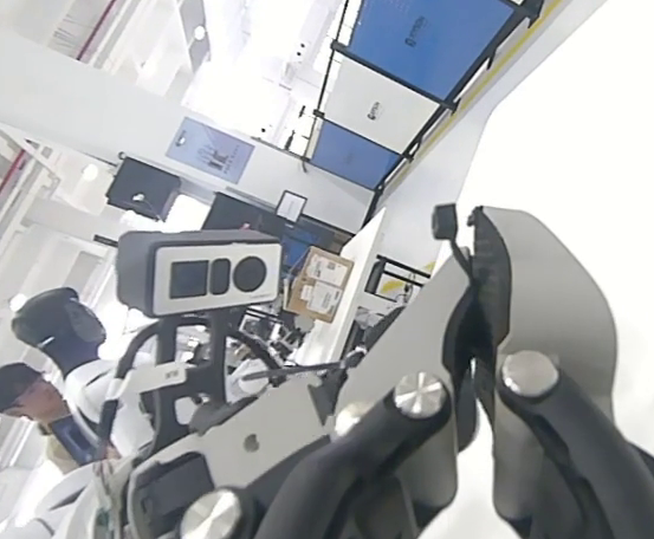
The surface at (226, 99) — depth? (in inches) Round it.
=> 269 in
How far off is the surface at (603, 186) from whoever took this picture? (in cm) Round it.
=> 35 cm
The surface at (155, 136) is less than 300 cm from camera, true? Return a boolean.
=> false
